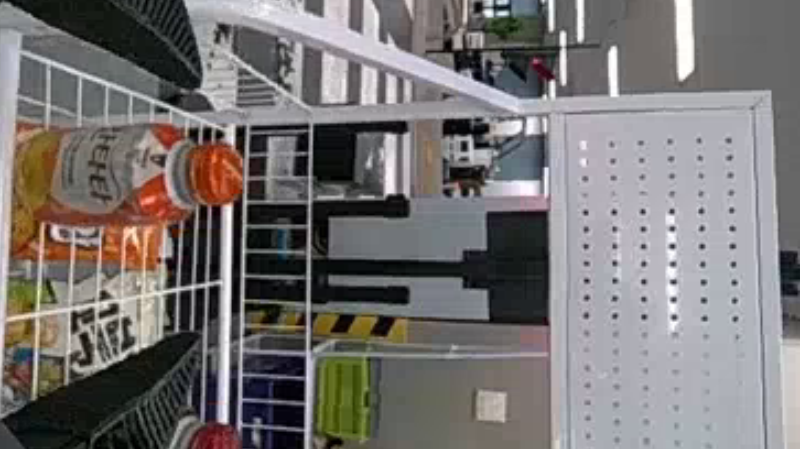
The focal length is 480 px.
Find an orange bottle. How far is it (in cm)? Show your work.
Position in the image: (131, 174)
Edge pixels: (16, 179), (240, 170)
Span in pixels = sqrt((240 - 16)^2 + (179 - 170)^2) = 224 px
Physical span: about 13.7 cm
Depth = focal length * physical span / span in pixels = 480 * 13.7 / 224 = 29.4 cm
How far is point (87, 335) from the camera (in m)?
0.499
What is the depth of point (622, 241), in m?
0.439
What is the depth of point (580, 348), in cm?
44.2
